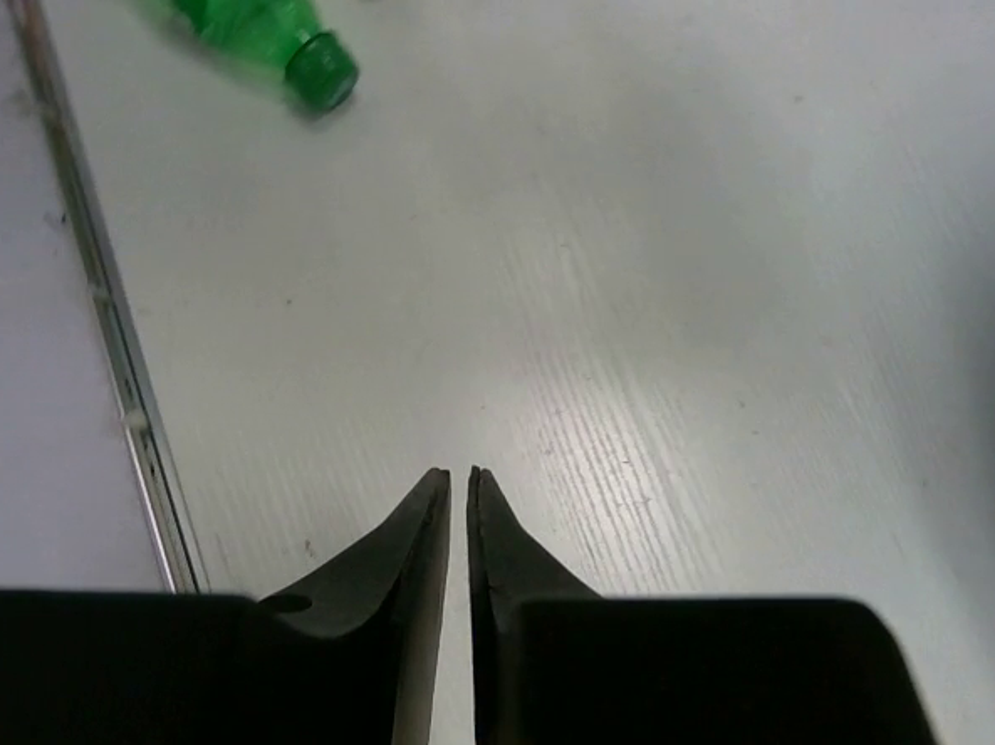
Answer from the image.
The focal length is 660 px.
Q: How far do I need to slide sideways to line up with the green plastic bottle?
A: 0.088 m left
Q: If the end effector travels 0.09 m straight along where it's pointed, does it stop short of the green plastic bottle? Yes or no?
A: yes
